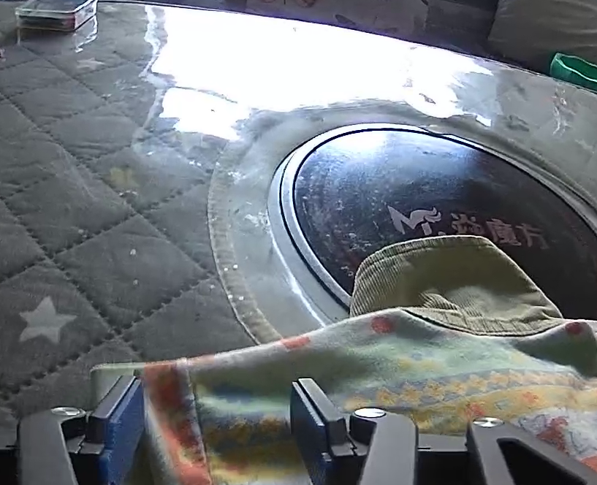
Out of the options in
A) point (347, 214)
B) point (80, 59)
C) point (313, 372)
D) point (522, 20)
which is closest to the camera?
point (313, 372)

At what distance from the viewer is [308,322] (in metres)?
0.236

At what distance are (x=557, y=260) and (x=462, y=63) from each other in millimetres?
330

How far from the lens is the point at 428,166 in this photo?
0.369 meters

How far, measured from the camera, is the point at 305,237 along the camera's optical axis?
0.928 feet

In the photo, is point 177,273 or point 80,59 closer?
point 177,273

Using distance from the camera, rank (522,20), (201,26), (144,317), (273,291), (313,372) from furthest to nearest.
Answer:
(522,20)
(201,26)
(273,291)
(144,317)
(313,372)

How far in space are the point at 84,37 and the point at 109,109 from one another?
5.85 inches

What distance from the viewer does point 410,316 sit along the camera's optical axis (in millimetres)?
212

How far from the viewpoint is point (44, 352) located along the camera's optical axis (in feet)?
0.623

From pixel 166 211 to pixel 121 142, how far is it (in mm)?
73

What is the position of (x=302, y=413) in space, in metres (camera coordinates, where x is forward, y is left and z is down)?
(0.125, -0.002, 0.040)

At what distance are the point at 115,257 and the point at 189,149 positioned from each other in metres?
0.105

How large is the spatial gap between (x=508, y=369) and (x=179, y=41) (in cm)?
39.2

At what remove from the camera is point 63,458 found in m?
0.076

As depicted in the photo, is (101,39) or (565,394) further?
(101,39)

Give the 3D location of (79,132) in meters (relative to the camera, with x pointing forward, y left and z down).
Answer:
(0.312, 0.134, -0.069)

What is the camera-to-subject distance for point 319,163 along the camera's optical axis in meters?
0.341

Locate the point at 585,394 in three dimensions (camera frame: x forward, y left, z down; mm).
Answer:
(209, -128, 64)

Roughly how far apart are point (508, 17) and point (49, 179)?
1906 mm

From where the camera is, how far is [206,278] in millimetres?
241

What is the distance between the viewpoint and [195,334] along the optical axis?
215 mm
